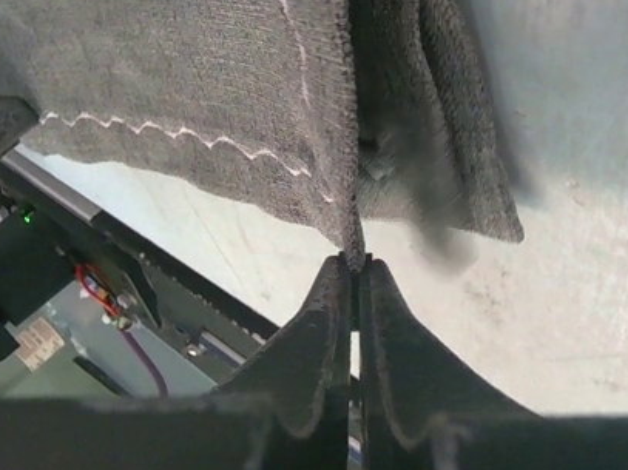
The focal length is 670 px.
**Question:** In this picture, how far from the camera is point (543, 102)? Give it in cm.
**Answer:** About 12.3 centimeters.

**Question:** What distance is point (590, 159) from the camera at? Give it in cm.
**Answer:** About 12.5 centimeters.

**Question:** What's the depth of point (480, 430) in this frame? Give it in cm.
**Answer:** About 3.3 centimeters.

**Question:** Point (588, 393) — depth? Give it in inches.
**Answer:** About 7.1 inches.

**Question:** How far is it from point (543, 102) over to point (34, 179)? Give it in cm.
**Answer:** About 39.3 centimeters.

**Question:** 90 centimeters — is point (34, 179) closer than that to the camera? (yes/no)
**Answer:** Yes.

